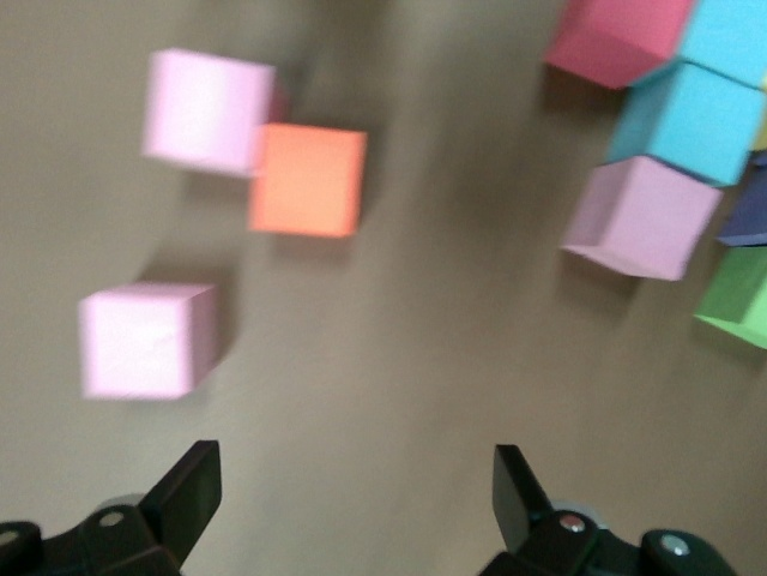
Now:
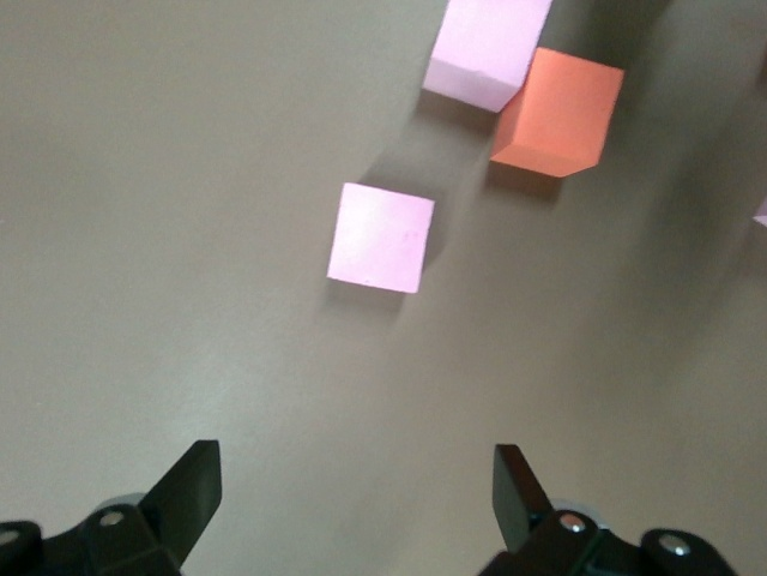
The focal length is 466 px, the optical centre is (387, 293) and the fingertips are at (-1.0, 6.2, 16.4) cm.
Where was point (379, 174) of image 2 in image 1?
[155, 264]
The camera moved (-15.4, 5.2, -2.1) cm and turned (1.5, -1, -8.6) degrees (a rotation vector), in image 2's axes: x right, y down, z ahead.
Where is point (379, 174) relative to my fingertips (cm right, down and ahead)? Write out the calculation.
Same point in image 1: (155, 264)
Lens distortion: small
Corrected for the turn = (155, 264) rotated by (-1.5, 1, 8.6) degrees = (171, 243)
Disparity in x = 171 - 379 = -208 px
Pixels from centre = 171 - 387 = -216 px
Depth = (focal length * move right - pixels from centre * move ahead) / disparity = (466 * (-15.4) - (-216) * (-2.1)) / (-208) = (-7176.4 - 453.6) / (-208) = -7630 / (-208) = 36.7 cm
Right of the camera = (x - centre x) * depth / focal length = (379 - 387) * 36.7 / 466 = -0.6 cm
Down from the camera = (y - centre y) * depth / focal length = (174 - 293) * 36.7 / 466 = -9.4 cm
From the fingertips = (right, down, depth) - fingertips = (-0.6, -9.4, 36.7) - (-1.0, 6.2, 16.4) = (0.4, -15.6, 20.3) cm
Between the fingers? no
